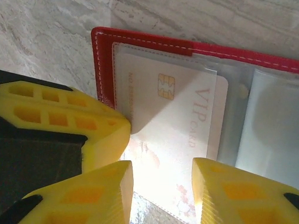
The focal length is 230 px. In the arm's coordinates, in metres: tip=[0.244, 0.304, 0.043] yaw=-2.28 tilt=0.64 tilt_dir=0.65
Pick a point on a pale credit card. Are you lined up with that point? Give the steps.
Pale credit card: at (174, 109)
Spot straight below the gripper: (187, 146)
Gap right in the picture: about -0.007 m
Gap up in the picture: about 0.018 m
Picture right, in the arm's axes = (cos(yaw), sin(yaw)) = (cos(-2.28), sin(-2.28)) = (-0.651, -0.759)
Picture up, in the arm's axes = (-sin(yaw), cos(yaw)) = (0.759, -0.651)
Move = gap right * picture right + gap up * picture up = -0.007 * (-0.651, -0.759) + 0.018 * (0.759, -0.651) = (0.018, -0.006) m
Target = tip + move = (0.244, 0.304) + (0.018, -0.006) = (0.262, 0.298) m
Distance to move = sqrt(0.018^2 + (-0.006)^2) = 0.019 m
Lined up (within 0.02 m)? 0.019 < 0.02, so yes
